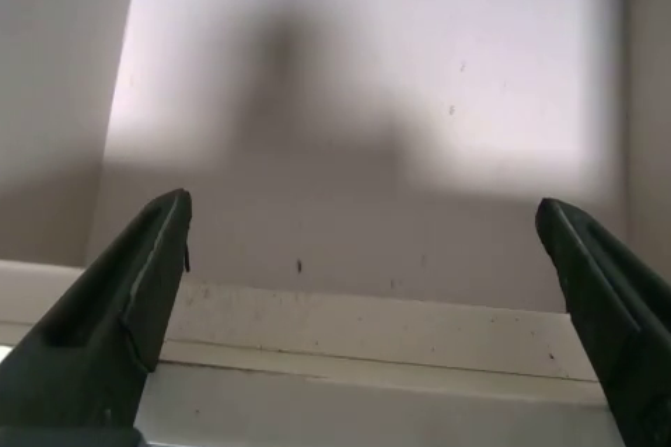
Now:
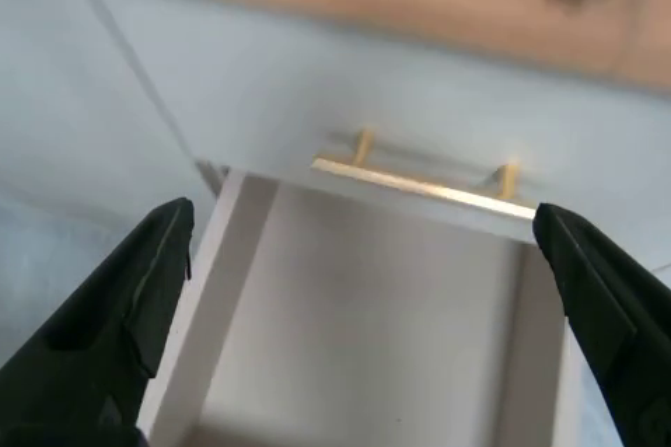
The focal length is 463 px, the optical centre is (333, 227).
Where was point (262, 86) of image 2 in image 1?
out of view
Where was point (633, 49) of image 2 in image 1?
out of view
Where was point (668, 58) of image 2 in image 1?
out of view
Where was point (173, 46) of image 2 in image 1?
out of view
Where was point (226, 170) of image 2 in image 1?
out of view
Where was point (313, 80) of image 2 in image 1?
out of view
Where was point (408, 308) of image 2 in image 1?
[417, 176]
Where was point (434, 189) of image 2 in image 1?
out of view
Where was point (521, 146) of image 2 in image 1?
out of view
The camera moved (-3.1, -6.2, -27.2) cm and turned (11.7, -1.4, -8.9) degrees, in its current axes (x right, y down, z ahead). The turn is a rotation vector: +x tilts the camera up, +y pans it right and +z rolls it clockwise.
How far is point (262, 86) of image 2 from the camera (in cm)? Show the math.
Same point in image 1: out of view, so can't triangulate
Depth by eye ≈ 27.3 cm
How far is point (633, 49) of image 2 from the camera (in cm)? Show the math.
Same point in image 1: out of view, so can't triangulate
Depth by eye ≈ 18.5 cm
